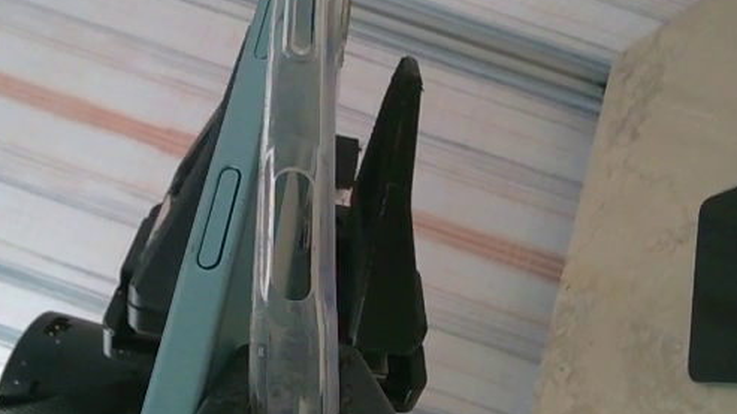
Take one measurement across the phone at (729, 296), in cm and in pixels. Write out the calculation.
Physical span ≈ 14.4 cm
Edges: (728, 383), (732, 189)
Span in the image = sqrt((732 - 728)^2 + (383 - 189)^2) = 194 px
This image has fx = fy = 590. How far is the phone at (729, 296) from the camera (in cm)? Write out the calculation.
Distance = focal length * physical span / span in the image = 590 * 14.4 / 194 = 43.8 cm
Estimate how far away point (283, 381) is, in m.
0.078
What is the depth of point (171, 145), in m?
0.774
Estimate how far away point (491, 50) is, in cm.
78.3
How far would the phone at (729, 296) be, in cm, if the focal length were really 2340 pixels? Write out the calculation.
Distance = focal length * physical span / span in the image = 2340 * 14.4 / 194 = 173.7 cm
